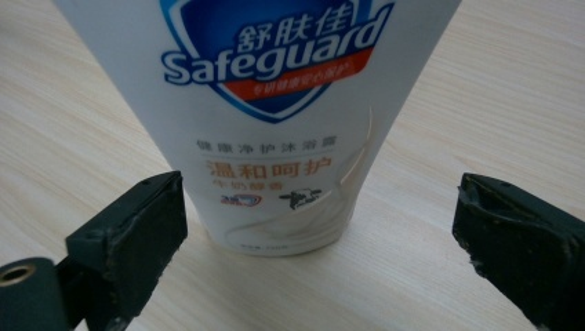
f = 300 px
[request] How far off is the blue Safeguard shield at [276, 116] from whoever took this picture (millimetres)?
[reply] Roughly 92 mm from the viewpoint.
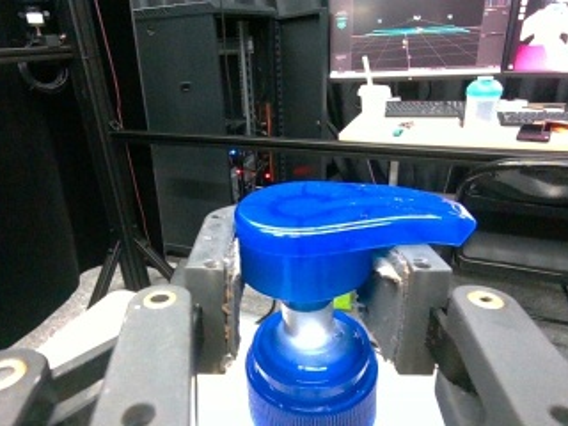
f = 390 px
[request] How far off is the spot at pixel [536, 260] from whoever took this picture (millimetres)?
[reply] Roughly 1113 mm from the viewpoint.
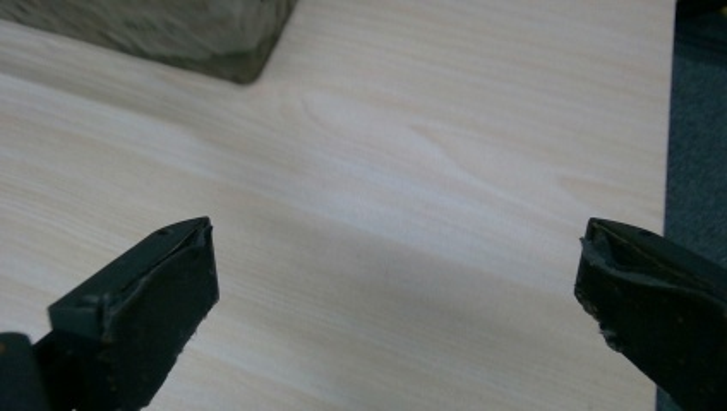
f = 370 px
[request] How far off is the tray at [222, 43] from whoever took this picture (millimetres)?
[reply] Roughly 195 mm from the viewpoint.
